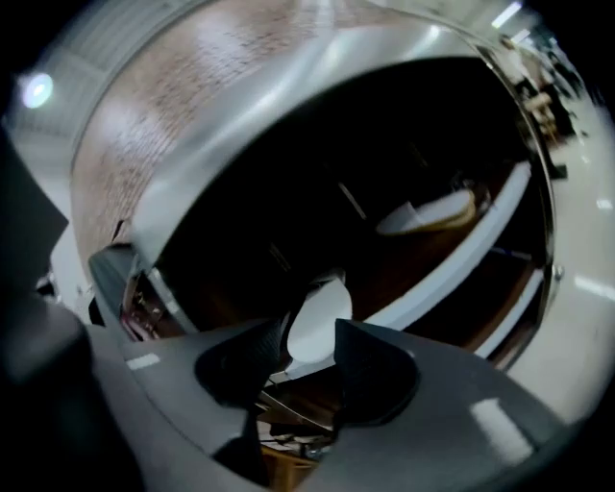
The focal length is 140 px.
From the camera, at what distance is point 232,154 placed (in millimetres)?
100

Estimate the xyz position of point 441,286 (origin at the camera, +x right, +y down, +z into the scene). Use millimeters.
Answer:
(175, 58, 148)

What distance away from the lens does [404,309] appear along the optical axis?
15.9 centimetres

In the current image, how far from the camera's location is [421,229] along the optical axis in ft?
0.816

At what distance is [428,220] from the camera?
0.238m

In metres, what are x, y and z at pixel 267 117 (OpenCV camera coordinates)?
(-0.033, -0.101, 0.093)

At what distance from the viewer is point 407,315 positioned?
6.13 inches

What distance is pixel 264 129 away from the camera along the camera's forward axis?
9.8 cm

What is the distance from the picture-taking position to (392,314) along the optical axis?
16.2 centimetres

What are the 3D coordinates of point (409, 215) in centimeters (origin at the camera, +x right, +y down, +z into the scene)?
(22.5, -6.1, 28.3)

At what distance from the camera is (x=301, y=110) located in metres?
0.101

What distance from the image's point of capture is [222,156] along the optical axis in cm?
9.8

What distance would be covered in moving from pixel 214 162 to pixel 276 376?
27.1 centimetres
